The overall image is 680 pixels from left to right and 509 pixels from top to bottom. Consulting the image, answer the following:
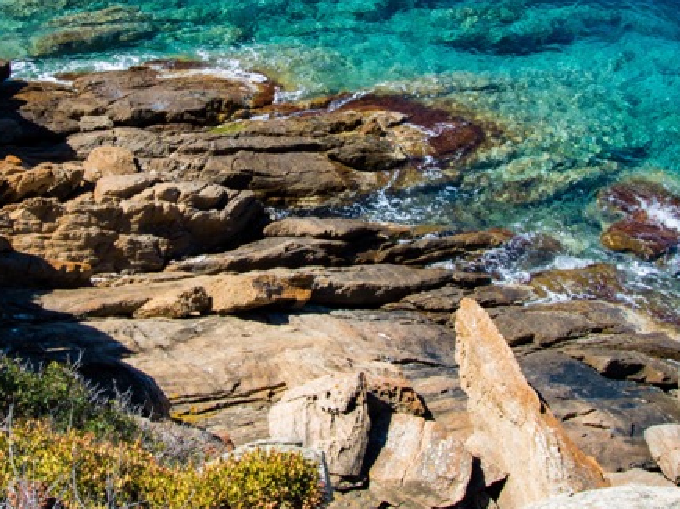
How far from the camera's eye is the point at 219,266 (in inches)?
899

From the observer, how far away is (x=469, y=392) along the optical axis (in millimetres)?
19445

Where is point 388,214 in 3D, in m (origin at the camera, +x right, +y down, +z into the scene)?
(1.34, -1.19, 27.84)

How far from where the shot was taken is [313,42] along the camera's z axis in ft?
112

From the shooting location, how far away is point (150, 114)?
1134 inches

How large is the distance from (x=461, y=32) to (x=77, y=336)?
21.6m

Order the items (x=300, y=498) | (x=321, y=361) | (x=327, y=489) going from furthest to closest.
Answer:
(x=321, y=361), (x=327, y=489), (x=300, y=498)

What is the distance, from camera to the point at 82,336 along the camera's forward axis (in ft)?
61.1

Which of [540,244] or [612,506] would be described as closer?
[612,506]

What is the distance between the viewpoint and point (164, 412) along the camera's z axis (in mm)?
17819

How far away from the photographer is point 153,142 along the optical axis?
27.0 m

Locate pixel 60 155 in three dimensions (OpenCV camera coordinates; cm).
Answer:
(-777, -277, 2648)

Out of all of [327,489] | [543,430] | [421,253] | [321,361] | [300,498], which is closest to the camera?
[300,498]

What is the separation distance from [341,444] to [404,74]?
18888mm

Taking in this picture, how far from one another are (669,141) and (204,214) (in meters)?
16.5

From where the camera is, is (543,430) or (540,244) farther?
(540,244)

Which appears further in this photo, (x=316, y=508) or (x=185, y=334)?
(x=185, y=334)

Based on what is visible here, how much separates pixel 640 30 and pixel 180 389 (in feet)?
82.3

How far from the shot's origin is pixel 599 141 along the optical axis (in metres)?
31.2

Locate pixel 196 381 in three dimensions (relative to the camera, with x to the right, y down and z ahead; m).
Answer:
(-2.76, 2.37, 18.75)

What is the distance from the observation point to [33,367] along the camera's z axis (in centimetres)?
1652

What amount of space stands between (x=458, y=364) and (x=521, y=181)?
998 centimetres

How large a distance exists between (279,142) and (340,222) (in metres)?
4.15
